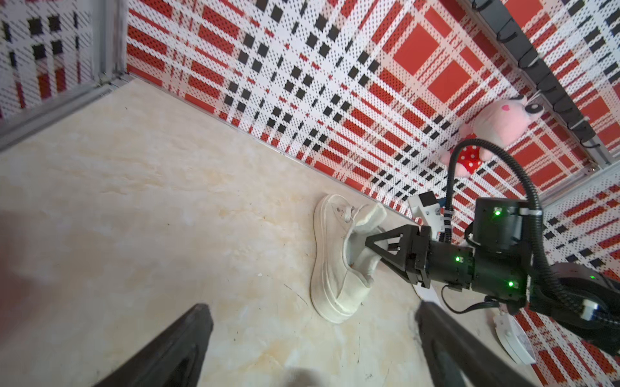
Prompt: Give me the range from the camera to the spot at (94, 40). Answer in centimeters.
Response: 40.2 centimeters

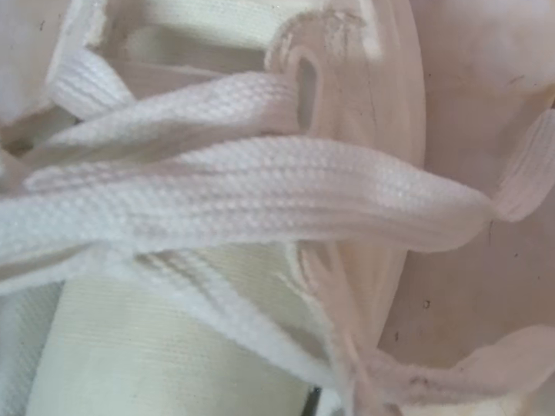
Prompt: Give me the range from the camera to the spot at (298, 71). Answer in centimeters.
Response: 11.8 centimeters

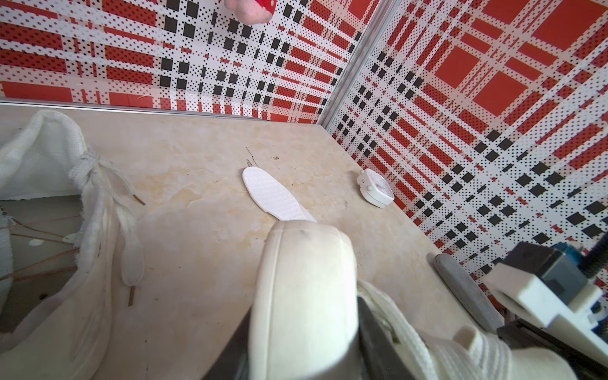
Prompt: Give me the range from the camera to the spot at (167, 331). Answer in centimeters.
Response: 20.9 centimeters

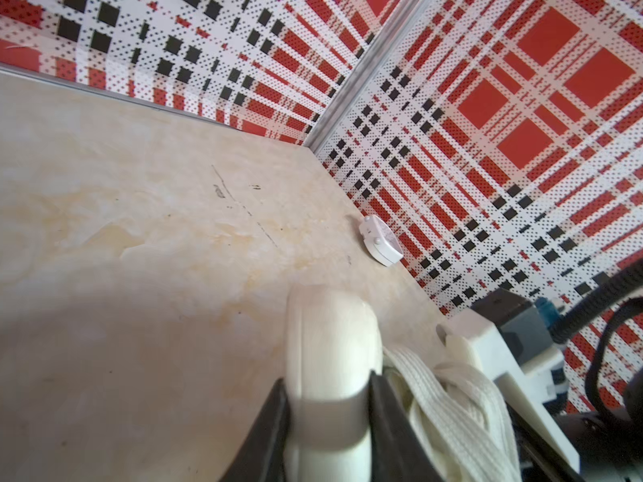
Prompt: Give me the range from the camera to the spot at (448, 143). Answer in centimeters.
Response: 59.9 centimeters

